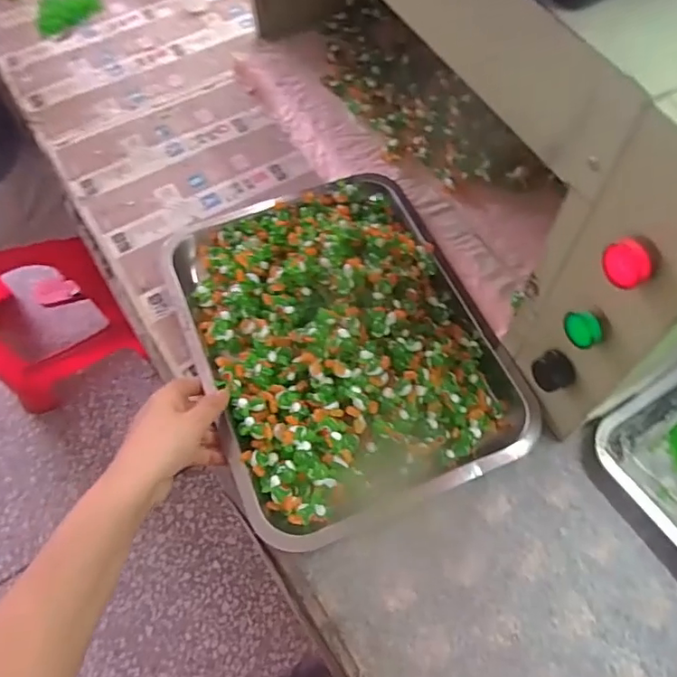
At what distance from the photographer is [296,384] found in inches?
18.48

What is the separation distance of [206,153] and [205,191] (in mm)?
61

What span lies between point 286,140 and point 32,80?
1.124 feet

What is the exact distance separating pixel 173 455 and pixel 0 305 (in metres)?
1.256

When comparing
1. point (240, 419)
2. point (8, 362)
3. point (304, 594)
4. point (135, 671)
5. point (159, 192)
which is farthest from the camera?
point (8, 362)

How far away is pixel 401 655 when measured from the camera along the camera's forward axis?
0.380m

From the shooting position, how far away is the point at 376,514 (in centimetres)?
42.8

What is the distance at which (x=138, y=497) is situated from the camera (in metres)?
0.380

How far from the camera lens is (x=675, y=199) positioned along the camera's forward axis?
0.266 m

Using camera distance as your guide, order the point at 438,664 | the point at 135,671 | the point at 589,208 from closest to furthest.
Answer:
the point at 589,208 → the point at 438,664 → the point at 135,671

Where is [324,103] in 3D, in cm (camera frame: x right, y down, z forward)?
(-1.5, -28.1, 68.4)

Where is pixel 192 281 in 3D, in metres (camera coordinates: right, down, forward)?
(-0.144, -0.054, 0.559)

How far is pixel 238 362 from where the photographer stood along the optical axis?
1.593 ft

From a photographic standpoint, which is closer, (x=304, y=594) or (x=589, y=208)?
(x=589, y=208)

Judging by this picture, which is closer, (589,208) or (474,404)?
(589,208)

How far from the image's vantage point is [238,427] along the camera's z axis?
0.458 meters

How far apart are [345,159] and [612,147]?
390 millimetres

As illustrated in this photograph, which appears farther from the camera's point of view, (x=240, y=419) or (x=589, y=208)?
(x=240, y=419)

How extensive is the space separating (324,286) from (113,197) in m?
0.294

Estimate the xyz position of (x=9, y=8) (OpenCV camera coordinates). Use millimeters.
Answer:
(-448, -447, 818)

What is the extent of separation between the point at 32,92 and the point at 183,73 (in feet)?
0.598

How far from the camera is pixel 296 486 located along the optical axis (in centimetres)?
43.3

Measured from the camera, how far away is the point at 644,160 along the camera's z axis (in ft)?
0.905
